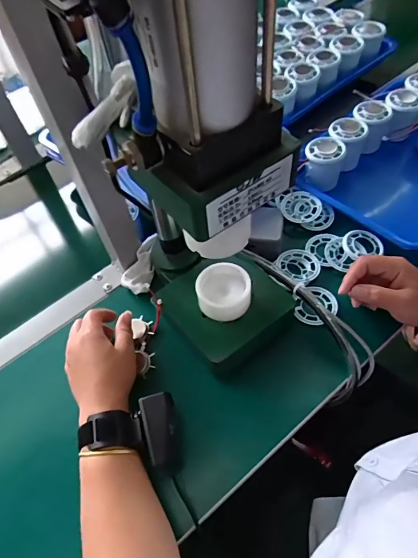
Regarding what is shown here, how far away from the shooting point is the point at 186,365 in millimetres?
473

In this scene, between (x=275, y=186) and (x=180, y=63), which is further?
(x=275, y=186)

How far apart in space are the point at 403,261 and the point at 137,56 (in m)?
0.344

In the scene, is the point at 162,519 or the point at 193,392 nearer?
the point at 162,519

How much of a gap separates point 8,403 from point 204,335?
0.324 metres

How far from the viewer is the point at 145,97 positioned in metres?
0.227

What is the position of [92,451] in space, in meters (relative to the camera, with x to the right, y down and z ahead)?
(-0.108, 0.161, 0.331)

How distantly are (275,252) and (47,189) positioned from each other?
19.19 inches

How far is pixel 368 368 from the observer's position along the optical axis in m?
0.438

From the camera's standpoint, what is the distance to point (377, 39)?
2.554 ft

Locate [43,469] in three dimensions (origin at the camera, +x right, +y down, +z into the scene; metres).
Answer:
(-0.237, 0.273, 0.507)

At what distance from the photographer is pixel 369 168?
0.678 meters

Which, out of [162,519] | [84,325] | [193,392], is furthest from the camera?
[193,392]

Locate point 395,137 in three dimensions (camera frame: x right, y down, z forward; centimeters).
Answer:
(30.7, -22.6, 65.3)

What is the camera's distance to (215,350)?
1.343 ft

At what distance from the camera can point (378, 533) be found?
0.228 metres

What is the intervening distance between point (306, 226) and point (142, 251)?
239 millimetres

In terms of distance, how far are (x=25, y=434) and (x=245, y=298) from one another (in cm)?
38.0

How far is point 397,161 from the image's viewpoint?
2.310ft

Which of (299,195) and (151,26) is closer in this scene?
(151,26)

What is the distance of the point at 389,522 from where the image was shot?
0.226 meters

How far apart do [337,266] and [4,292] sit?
1.205 meters

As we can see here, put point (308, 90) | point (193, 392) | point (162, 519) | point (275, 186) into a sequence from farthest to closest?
1. point (308, 90)
2. point (193, 392)
3. point (162, 519)
4. point (275, 186)
